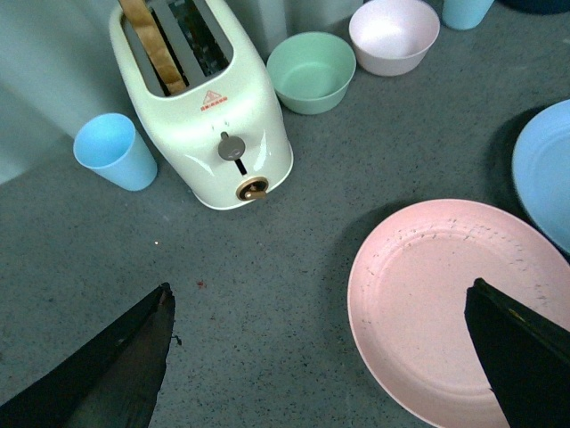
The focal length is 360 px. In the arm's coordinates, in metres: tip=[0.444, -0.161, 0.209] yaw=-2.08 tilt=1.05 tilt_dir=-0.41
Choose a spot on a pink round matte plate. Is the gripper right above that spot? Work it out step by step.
Pink round matte plate: pixel (419, 262)
Where the gripper would land: (334, 384)
Error right in the image ≈ 0.100 m
Error up in the image ≈ 0.121 m
Image right, in the arm's axes = (cos(yaw), sin(yaw)) = (cos(-2.08), sin(-2.08)) = (-0.487, -0.873)
Image up, in the arm's axes = (-sin(yaw), cos(yaw)) = (0.873, -0.487)
Move = error right × image right + error up × image up = 0.100 × (-0.487, -0.873) + 0.121 × (0.873, -0.487) = (0.057, -0.146) m
New position = tip + move = (0.444, -0.161) + (0.057, -0.146) = (0.501, -0.307) m
Length of the move = √(0.057² + (-0.146)²) = 0.157 m
Lined up (within 0.02 m)? 0.157 ≥ 0.02, so no
